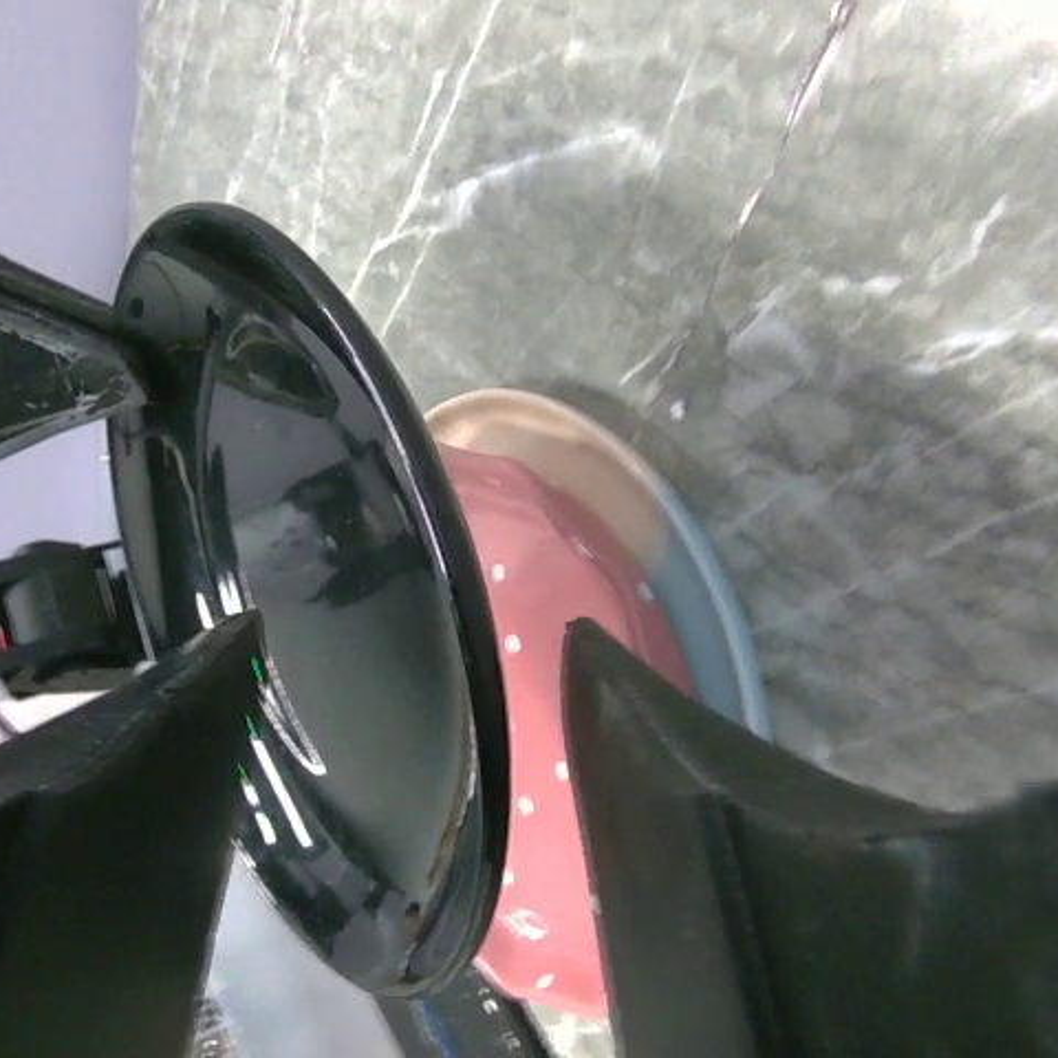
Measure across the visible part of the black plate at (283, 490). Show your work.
Actual size ≈ 13.6 cm
Opposite edges: (183, 210), (441, 984)
Apparent size = √((441 - 183)² + (984 - 210)²) = 816 px
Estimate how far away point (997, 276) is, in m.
0.172
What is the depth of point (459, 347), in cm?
32.7
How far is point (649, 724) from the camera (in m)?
0.094
